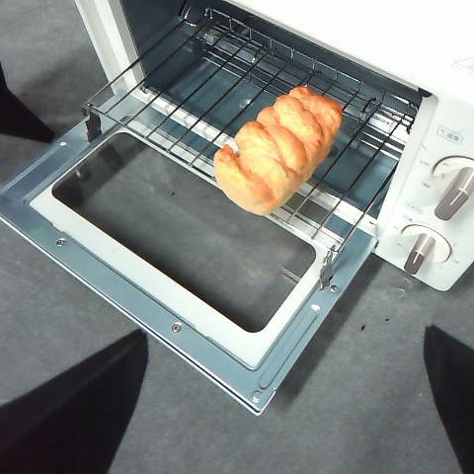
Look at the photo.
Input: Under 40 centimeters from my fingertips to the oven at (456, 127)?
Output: yes
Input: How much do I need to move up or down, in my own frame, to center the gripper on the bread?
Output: A correction of 2.1 centimeters up.
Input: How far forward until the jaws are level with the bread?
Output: 20.1 centimeters along the approach axis.
